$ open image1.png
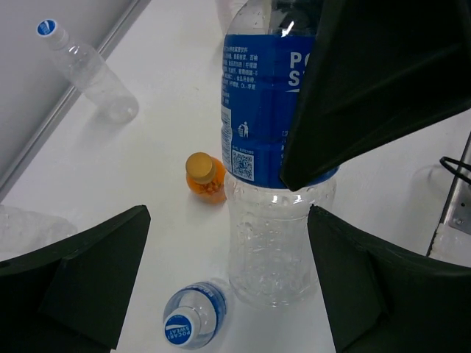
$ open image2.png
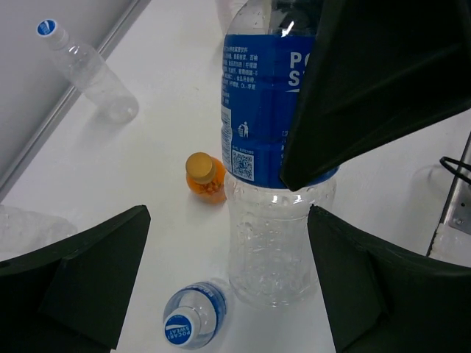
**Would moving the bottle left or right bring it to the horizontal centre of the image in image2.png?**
right

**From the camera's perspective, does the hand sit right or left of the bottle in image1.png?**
right

